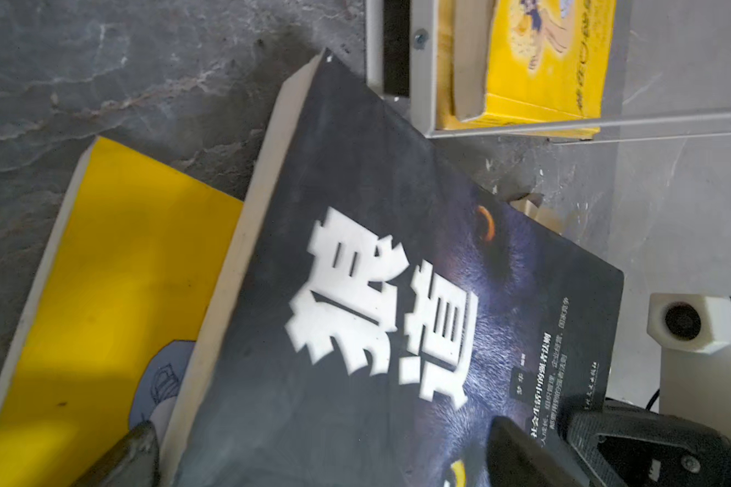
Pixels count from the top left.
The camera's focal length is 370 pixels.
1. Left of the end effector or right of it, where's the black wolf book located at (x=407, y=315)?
Right
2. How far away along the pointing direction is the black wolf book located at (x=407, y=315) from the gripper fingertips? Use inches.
Around 2.1 in
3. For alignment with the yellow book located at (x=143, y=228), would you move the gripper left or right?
Left
